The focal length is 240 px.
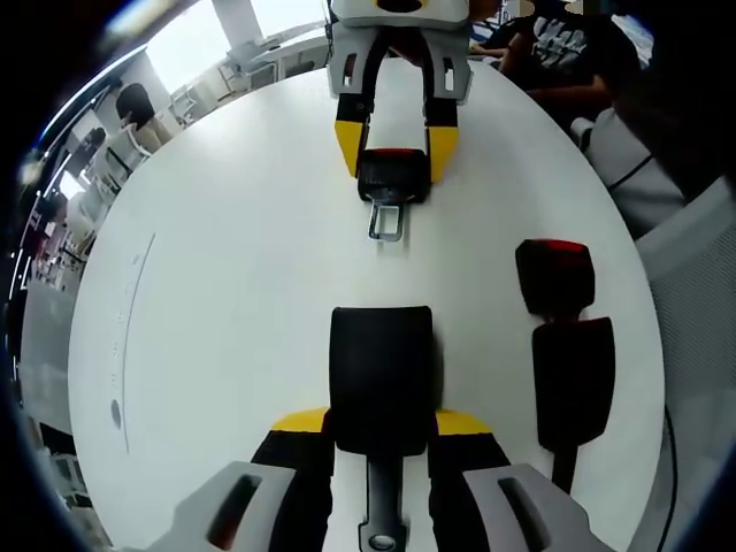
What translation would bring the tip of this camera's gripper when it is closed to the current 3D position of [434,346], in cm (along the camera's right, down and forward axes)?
(3.0, -2.5, 2.7)

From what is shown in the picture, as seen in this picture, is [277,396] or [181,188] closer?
[277,396]

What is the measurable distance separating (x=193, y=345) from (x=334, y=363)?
0.490 ft

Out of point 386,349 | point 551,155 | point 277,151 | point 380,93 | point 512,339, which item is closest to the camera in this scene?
point 386,349

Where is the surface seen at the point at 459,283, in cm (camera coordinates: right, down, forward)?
(5.3, -0.5, 15.4)

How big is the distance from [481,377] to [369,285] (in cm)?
9.3

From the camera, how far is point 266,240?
18.7 centimetres

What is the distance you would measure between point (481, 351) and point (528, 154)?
0.212 m

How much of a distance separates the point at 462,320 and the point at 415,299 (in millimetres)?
33

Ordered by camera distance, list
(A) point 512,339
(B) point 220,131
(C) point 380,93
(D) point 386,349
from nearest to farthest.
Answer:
(D) point 386,349 → (A) point 512,339 → (C) point 380,93 → (B) point 220,131

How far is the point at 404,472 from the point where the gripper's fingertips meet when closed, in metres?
0.052

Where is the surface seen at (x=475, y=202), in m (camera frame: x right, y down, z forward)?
(0.077, -0.071, 0.176)

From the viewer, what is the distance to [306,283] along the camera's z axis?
6.61 inches

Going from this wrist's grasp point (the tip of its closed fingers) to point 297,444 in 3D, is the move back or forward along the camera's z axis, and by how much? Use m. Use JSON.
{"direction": "back", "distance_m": 0.044}

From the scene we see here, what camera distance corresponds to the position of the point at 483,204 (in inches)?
6.88

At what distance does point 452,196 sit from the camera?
18.0 centimetres

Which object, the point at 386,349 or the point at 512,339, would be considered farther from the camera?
the point at 512,339

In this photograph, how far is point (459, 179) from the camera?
186 millimetres

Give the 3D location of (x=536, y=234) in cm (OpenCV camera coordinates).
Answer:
(12.4, -4.5, 16.1)

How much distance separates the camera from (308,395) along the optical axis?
140 mm

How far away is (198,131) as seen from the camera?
0.347 metres

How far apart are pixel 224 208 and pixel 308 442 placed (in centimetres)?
24.4

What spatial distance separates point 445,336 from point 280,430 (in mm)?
106

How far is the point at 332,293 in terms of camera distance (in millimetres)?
163

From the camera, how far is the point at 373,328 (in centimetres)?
11.2

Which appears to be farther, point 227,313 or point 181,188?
point 181,188

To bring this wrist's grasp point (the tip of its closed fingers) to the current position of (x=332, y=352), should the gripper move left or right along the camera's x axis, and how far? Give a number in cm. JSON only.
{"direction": "left", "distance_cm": 2.6}
